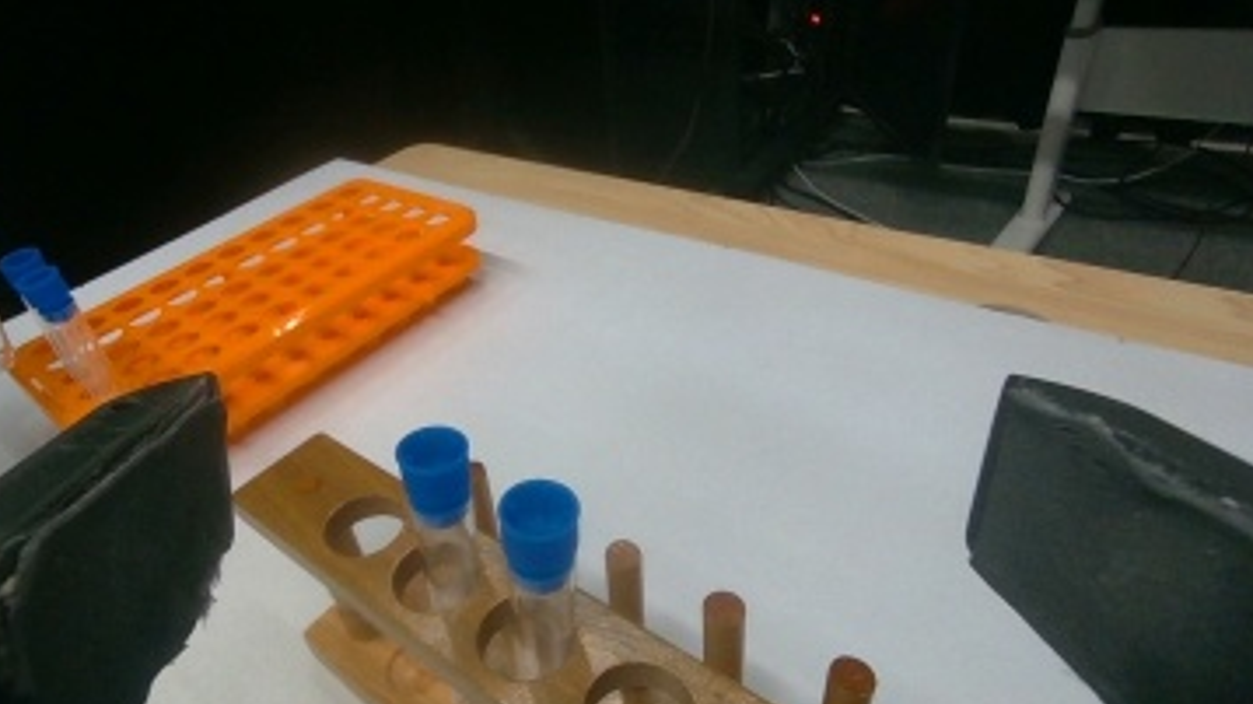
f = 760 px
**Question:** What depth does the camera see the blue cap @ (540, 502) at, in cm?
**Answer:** 15.3cm

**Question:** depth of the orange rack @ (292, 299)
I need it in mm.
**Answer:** 400mm

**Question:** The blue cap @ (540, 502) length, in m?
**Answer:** 0.021m

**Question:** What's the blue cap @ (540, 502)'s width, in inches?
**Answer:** 0.6in

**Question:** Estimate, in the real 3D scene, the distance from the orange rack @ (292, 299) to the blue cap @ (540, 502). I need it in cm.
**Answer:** 28.2cm

